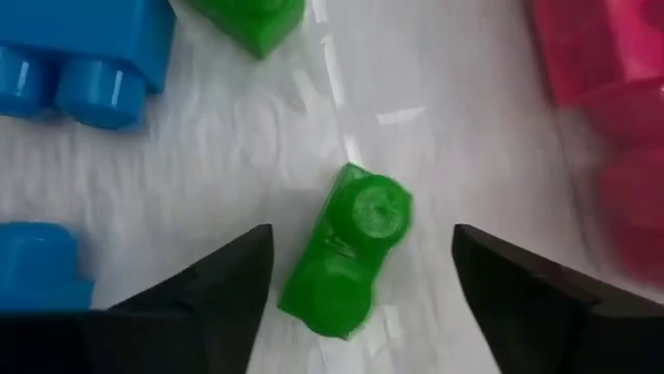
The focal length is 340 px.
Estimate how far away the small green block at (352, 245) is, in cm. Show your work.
Physical span ≈ 5.9 cm
Opposite edges: (311, 329), (387, 177)
Span in pixels = √((387 − 311)² + (329 − 177)²) = 170 px
Distance = focal length × physical span ÷ span in pixels = 340 × 5.9 ÷ 170 = 11.8 cm
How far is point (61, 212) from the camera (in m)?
0.139
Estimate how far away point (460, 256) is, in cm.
10.2
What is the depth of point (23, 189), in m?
0.138
